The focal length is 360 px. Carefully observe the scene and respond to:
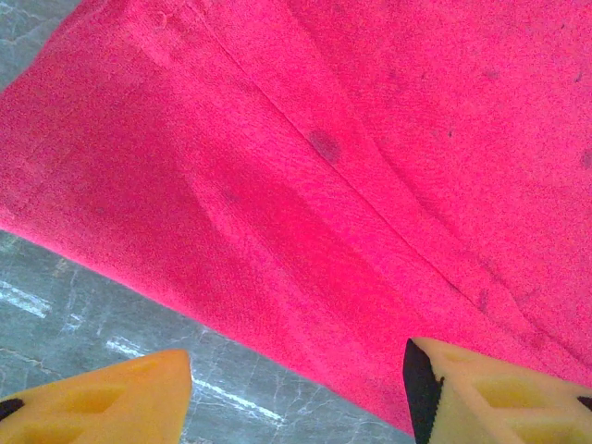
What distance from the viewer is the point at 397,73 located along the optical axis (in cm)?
15.0

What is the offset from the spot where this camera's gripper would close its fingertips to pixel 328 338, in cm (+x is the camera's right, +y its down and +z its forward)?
(1.7, 2.0, 8.0)

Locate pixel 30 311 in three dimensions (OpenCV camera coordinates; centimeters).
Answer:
(-9.7, 3.3, 13.4)

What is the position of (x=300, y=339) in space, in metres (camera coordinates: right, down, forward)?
(0.004, 0.054, 0.169)

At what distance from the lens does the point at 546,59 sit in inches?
6.61

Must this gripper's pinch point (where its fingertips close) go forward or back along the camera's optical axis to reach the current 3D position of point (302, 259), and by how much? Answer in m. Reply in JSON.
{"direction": "forward", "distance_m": 0.063}

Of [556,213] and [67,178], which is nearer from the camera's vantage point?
[67,178]

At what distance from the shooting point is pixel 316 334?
171 mm

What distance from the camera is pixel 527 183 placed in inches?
7.23

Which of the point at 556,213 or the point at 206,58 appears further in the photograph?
the point at 556,213

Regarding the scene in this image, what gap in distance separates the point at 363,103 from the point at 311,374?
127 millimetres

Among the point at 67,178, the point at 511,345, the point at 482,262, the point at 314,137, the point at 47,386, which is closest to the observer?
the point at 47,386

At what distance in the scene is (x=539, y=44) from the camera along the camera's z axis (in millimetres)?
165

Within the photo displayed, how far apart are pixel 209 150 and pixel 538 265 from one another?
187 millimetres

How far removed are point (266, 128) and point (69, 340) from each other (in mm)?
113

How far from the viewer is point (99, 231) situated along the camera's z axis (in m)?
0.133

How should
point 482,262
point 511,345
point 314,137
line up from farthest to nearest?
1. point 511,345
2. point 482,262
3. point 314,137

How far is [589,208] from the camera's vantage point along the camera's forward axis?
201mm

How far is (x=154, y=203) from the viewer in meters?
0.136

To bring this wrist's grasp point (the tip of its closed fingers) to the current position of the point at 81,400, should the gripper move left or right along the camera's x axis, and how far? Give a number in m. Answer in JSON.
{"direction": "left", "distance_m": 0.043}

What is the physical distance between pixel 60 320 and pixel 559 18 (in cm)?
24.9

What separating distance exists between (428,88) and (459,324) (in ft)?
0.400

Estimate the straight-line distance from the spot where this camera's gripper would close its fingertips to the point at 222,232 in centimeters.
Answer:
6.7

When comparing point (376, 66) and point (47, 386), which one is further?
point (376, 66)

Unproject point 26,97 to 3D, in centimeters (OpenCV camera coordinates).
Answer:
(-8.6, -4.1, 11.6)

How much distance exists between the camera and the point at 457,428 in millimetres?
65

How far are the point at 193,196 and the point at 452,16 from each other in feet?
0.425
